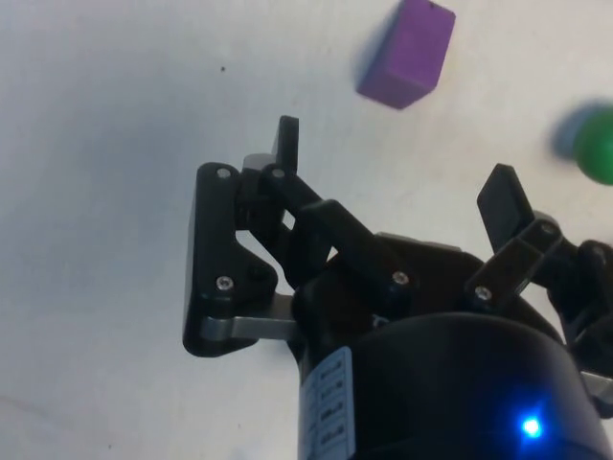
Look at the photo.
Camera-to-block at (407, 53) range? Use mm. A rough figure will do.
282
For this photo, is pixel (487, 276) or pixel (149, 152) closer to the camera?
pixel (487, 276)
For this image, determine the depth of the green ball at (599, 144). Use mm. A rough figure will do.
313
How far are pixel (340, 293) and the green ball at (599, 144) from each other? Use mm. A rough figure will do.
234
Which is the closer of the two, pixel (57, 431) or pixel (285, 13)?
pixel (285, 13)
